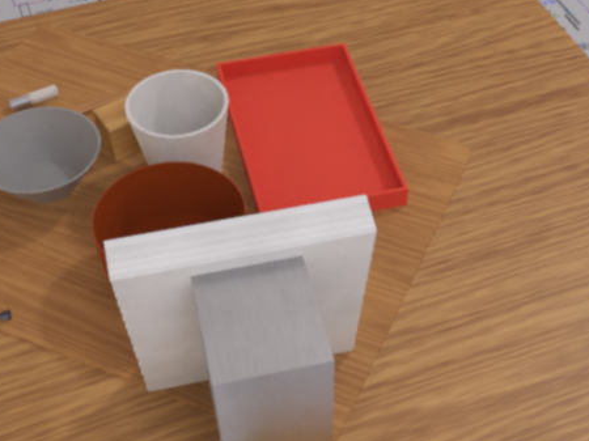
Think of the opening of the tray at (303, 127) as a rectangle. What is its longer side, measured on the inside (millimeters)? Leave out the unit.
195

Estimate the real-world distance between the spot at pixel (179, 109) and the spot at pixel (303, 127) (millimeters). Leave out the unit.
115

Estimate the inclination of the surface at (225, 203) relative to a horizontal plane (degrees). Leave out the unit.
88

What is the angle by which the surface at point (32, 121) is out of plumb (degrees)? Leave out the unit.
33

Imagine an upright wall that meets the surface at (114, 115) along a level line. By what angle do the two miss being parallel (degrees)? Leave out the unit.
90

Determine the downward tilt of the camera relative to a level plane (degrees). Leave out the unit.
48

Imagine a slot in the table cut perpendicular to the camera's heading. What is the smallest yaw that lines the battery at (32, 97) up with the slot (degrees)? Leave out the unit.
29

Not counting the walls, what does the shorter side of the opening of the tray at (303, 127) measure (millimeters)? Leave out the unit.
119

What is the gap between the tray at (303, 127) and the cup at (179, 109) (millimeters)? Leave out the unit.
16

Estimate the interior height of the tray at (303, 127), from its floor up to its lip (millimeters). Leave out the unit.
16

